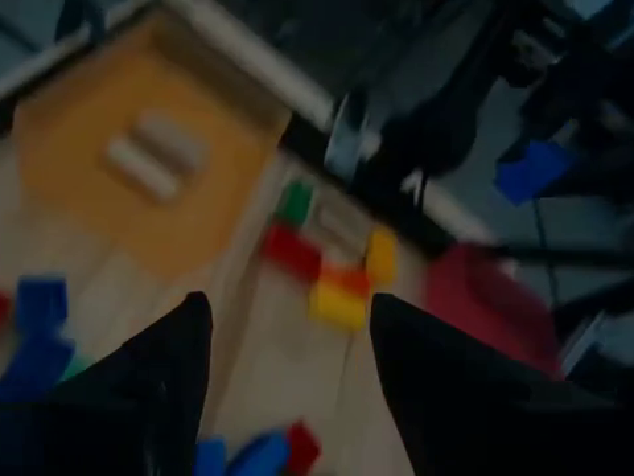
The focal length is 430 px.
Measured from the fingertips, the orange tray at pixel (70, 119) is 0.375 meters away.
